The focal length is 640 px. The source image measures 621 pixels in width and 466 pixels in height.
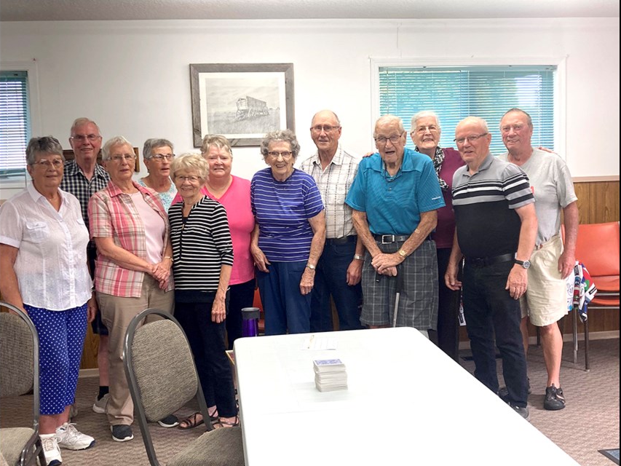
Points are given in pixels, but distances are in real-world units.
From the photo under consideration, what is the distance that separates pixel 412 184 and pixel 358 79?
215cm

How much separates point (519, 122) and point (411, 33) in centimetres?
210

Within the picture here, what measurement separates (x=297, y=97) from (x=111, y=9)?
1522mm

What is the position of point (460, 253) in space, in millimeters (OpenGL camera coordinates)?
(829, -115, -3562)

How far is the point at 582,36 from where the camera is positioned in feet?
17.7

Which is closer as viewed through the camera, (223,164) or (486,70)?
(223,164)

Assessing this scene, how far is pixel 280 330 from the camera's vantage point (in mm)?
3504

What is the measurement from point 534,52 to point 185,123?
9.63 feet

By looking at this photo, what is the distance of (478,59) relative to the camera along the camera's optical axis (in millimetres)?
5330

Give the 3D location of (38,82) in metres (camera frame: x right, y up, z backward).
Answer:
(-2.09, 1.16, -4.95)

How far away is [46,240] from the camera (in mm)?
2779

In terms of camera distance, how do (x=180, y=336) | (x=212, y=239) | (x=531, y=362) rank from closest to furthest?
1. (x=180, y=336)
2. (x=212, y=239)
3. (x=531, y=362)

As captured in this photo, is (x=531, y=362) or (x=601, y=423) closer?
(x=601, y=423)

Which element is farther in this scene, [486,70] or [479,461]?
[486,70]

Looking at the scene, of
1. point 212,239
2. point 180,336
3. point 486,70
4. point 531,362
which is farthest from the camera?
point 486,70

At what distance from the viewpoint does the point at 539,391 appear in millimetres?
3823

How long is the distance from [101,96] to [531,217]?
3.42 metres

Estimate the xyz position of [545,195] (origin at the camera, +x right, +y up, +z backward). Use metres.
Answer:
(1.25, 0.20, -3.42)

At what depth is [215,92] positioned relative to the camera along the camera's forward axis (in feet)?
16.7

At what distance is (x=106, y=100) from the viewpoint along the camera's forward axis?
5017 millimetres

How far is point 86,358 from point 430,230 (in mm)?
2542

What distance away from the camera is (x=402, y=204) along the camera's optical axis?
10.9 feet

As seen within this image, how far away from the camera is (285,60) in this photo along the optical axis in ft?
16.9
